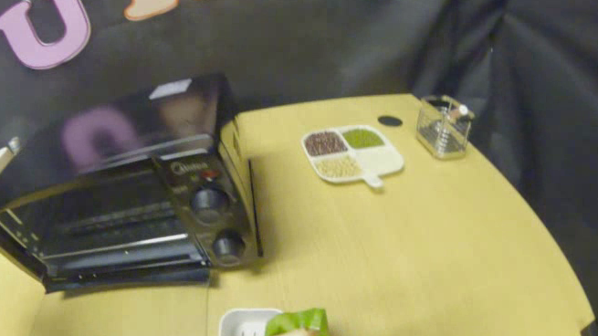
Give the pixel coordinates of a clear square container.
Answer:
[444, 126]

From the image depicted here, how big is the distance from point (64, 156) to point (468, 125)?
61.9cm

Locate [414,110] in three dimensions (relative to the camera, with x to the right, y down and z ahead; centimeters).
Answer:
(30.4, -18.9, 74.5)

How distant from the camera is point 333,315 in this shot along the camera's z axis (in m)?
0.292

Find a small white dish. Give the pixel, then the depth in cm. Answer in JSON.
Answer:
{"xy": [240, 324], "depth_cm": 27.2}

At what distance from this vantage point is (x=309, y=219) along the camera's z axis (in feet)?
1.385

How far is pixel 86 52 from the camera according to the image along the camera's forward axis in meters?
0.553

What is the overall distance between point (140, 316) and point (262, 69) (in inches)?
25.56

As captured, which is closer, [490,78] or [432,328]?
[432,328]

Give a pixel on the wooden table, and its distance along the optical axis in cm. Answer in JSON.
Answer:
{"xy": [414, 274], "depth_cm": 33.6}

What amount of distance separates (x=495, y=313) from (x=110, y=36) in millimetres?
940

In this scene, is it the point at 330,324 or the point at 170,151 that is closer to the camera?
the point at 170,151

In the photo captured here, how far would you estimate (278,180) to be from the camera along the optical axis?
0.501 metres

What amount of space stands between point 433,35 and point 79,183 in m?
0.847

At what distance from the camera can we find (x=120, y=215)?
37.1cm

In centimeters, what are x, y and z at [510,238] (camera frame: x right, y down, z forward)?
(34.1, 10.4, 37.9)

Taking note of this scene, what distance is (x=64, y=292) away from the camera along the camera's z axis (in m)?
0.304

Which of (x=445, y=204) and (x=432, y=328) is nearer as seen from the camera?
(x=432, y=328)

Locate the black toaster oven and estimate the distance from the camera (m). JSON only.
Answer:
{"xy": [141, 201], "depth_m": 0.381}

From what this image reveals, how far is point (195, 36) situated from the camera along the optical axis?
0.612m

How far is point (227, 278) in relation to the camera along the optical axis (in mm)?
337
